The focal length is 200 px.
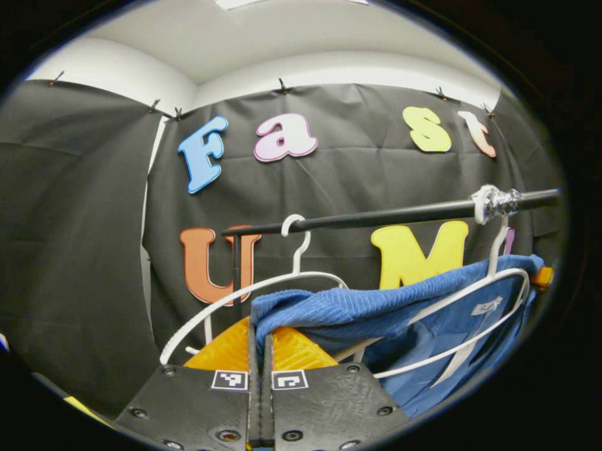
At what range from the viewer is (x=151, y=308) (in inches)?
21.10

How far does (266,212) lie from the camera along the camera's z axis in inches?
23.00

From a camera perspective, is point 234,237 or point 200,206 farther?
point 200,206

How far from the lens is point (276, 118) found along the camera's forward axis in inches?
24.76

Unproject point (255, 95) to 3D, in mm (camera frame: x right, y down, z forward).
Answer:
(-156, -623, 660)

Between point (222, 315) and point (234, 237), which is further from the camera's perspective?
point (222, 315)

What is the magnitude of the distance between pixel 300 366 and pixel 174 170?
80.3 cm

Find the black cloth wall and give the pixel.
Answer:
[62, 250]

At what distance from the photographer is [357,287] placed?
19.98 inches

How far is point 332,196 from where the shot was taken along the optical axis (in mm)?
564

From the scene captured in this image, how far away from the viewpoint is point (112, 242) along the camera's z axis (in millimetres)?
435

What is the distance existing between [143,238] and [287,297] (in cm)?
71.6

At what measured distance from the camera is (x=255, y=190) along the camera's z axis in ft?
1.949

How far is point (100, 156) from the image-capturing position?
1.284ft

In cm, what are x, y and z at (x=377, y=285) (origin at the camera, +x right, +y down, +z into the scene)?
(21.8, 18.4, 50.3)

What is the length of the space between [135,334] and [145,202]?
0.575m

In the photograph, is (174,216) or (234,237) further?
(174,216)

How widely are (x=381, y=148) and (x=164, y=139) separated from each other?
87.1cm
